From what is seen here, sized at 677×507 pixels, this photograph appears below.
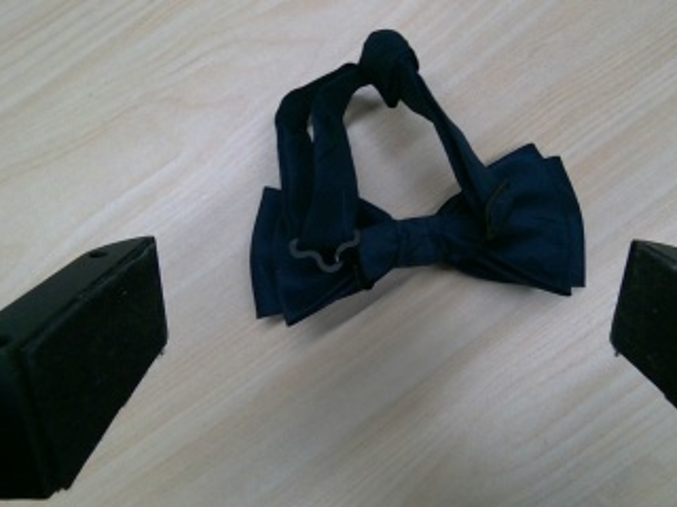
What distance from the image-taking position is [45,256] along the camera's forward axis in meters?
0.18

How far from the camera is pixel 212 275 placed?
0.575 ft

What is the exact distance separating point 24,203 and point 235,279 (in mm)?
92

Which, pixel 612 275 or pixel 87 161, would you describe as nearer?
pixel 612 275

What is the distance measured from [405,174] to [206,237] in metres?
0.08

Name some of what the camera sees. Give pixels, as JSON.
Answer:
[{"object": "dark navy bow tie", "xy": [417, 231]}]

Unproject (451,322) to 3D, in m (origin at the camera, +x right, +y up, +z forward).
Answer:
(0.041, -0.025, 0.164)

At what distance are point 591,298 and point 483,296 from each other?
0.04 meters

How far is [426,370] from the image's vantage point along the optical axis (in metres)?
0.16

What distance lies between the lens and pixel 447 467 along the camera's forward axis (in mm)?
157

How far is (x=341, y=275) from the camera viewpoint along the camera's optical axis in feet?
0.50

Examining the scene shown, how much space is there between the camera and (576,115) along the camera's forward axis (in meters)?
0.17

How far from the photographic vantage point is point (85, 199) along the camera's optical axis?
18.5cm

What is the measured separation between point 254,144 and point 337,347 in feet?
0.28

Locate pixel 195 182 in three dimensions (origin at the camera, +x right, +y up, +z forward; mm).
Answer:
(-55, 28, 181)

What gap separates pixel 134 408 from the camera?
0.561 ft

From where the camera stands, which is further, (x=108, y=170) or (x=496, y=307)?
(x=108, y=170)
